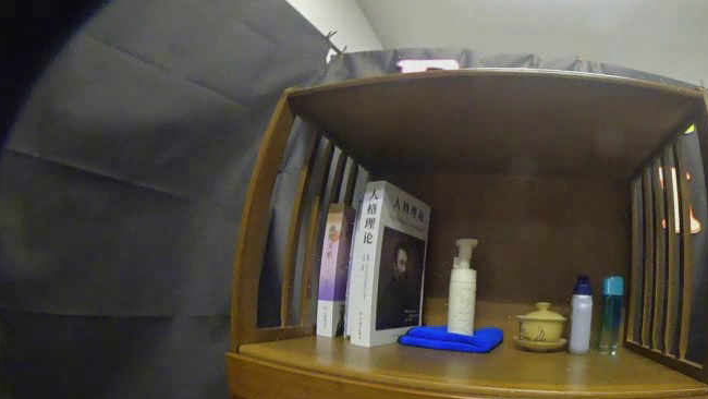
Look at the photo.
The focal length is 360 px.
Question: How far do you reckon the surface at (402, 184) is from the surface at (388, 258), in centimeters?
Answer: Best guess: 27.9 cm.

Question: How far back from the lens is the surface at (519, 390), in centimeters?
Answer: Roughly 24.2 cm.

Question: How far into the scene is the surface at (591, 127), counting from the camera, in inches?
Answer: Its depth is about 16.2 in.

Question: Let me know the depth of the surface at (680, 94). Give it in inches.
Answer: The camera is 10.5 in from the surface at (680, 94).

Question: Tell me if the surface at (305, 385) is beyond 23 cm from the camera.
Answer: yep

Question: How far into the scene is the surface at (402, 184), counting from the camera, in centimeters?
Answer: About 76.8 cm.

